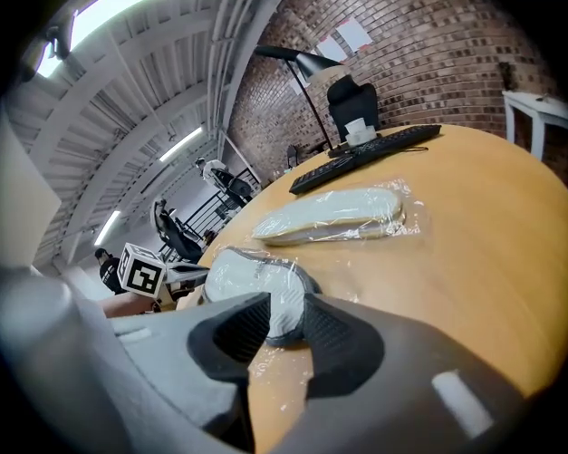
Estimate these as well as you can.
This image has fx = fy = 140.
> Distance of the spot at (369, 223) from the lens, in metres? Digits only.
0.143
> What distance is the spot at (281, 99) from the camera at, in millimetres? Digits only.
1635
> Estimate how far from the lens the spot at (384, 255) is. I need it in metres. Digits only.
0.124
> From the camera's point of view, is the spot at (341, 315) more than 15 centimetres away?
No.
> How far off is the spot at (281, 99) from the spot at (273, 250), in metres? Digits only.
2.418
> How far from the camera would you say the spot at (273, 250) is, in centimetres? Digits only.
25.5
